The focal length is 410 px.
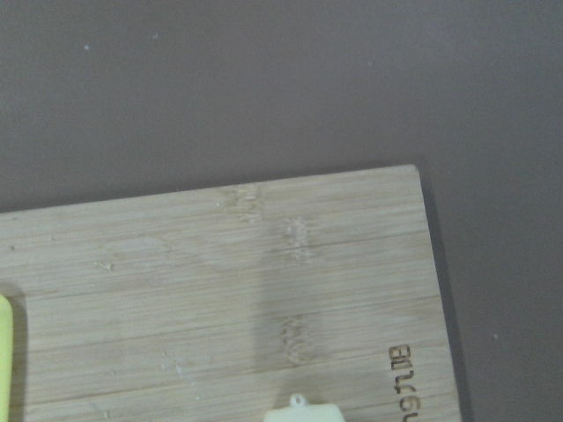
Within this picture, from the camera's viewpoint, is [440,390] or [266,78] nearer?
[440,390]

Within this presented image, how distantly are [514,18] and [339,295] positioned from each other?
0.168 metres

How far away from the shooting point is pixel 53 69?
197 mm

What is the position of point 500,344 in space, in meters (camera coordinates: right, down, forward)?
(0.105, 0.064, 0.195)

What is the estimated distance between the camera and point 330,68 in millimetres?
203

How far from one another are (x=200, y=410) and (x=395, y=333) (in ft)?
0.291

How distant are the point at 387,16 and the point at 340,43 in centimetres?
2.9

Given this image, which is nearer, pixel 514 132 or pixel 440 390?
pixel 440 390

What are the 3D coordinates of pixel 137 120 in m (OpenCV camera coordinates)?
(-0.068, -0.043, 0.196)

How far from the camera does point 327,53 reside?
204 mm

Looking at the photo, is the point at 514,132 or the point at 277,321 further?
the point at 514,132

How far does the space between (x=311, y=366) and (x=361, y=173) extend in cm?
8.8

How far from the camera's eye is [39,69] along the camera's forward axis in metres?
0.196

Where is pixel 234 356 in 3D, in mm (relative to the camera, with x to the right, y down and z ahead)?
(-20, 62, 173)

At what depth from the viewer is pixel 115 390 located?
171 mm

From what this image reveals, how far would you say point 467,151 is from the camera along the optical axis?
20.4 cm

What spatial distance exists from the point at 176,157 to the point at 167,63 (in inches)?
1.81

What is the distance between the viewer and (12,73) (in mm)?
196

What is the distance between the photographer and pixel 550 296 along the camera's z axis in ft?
0.652

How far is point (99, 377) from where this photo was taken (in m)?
0.171
